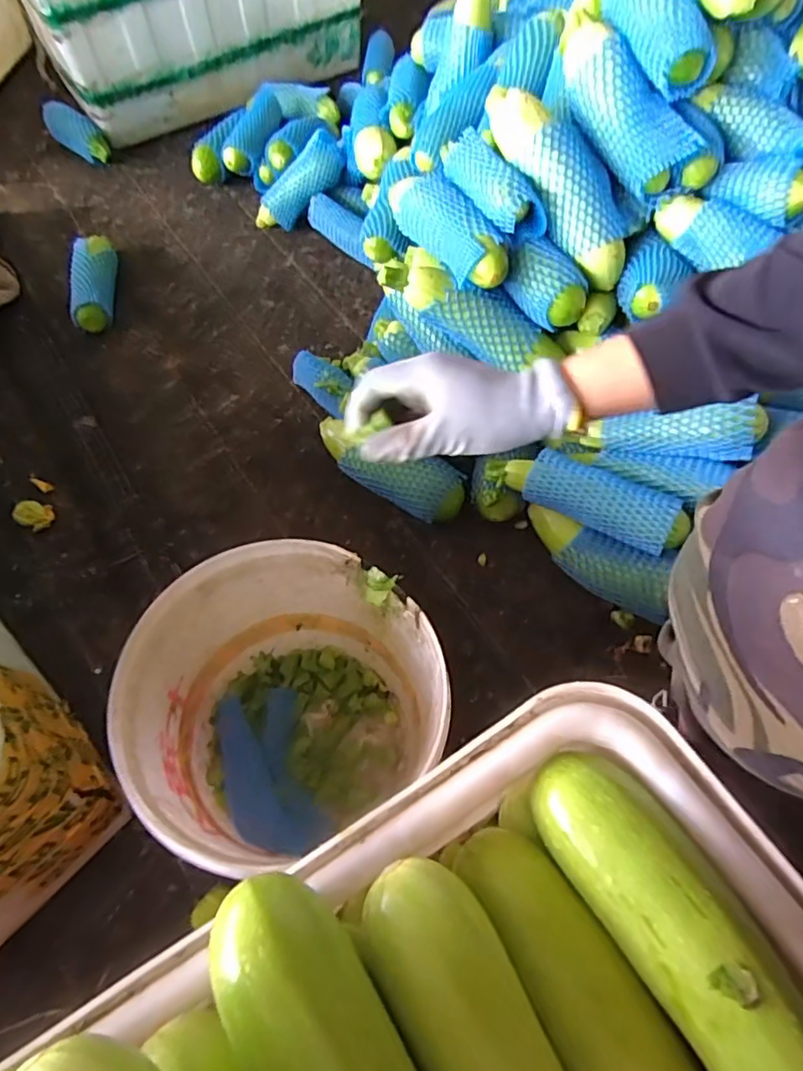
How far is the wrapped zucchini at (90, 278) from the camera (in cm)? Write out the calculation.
Endpoints: (96, 235), (88, 333)
True span ≈ 16.6 cm
Apparent span = √((96 - 88)² + (333 - 235)²) = 98 px
Focal length ≈ 600 px
Depth = focal length × true span / apparent span = 600 × 16.6 / 98 = 101.6 cm
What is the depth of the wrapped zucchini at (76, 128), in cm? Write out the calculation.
Endpoints: (41, 109), (111, 156)
True span ≈ 17.4 cm
Apparent span = √((111 - 41)² + (156 - 109)²) = 84 px
Depth = focal length × true span / apparent span = 600 × 17.4 / 84 = 124.3 cm
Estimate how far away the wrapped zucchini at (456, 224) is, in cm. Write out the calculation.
Endpoints: (397, 182), (504, 279)
True span ≈ 18.1 cm
Apparent span = √((504 - 397)² + (279 - 182)²) = 144 px
Depth = focal length × true span / apparent span = 600 × 18.1 / 144 = 75.4 cm
